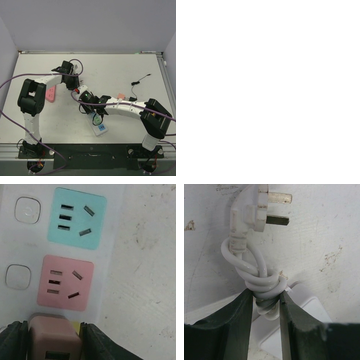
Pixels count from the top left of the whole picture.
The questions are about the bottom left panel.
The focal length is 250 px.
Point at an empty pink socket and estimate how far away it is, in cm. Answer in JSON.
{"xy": [65, 283], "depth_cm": 16.6}
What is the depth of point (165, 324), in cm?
21.8
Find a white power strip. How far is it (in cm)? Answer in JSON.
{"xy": [3, 244], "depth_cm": 15.7}
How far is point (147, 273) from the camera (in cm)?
20.6
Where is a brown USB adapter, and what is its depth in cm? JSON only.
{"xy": [52, 359], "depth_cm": 12.4}
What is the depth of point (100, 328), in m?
0.209
